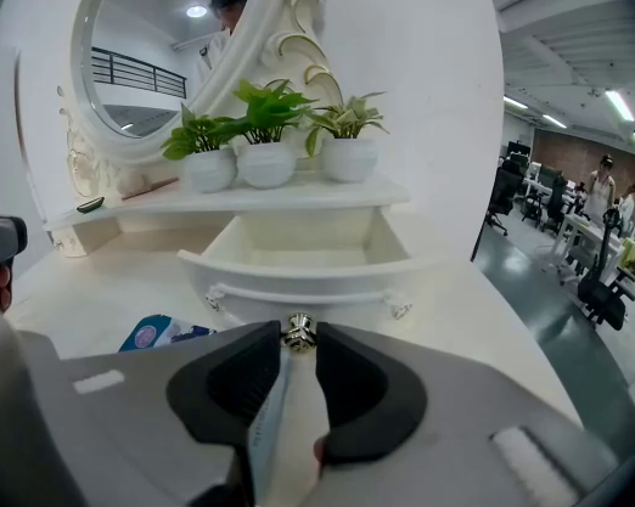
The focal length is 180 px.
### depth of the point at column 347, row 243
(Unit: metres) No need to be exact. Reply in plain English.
Looking through the camera, the point at column 347, row 243 is about 0.20 m away.

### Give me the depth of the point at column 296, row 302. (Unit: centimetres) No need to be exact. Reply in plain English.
The point at column 296, row 302 has a depth from the camera of 11 cm.

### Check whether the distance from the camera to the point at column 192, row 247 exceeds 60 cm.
No.

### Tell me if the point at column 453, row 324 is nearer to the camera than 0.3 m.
Yes.

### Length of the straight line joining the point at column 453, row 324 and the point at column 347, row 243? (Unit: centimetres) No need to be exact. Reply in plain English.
The segment joining the point at column 453, row 324 and the point at column 347, row 243 has a length of 13 cm.

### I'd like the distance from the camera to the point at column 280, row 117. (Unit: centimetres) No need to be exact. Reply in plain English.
The z-distance from the camera to the point at column 280, row 117 is 13 cm.

